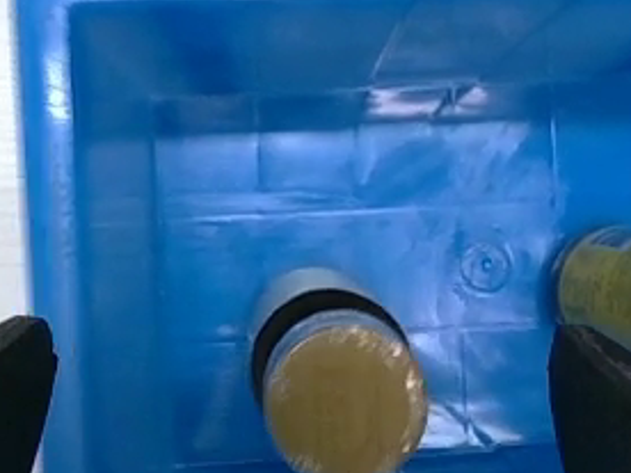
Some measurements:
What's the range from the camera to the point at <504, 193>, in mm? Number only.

307

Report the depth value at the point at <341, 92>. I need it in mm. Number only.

301

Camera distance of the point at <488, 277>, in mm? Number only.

307

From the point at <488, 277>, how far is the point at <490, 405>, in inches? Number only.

1.7

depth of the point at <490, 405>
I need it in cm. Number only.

30.6

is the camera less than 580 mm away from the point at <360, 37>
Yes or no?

yes

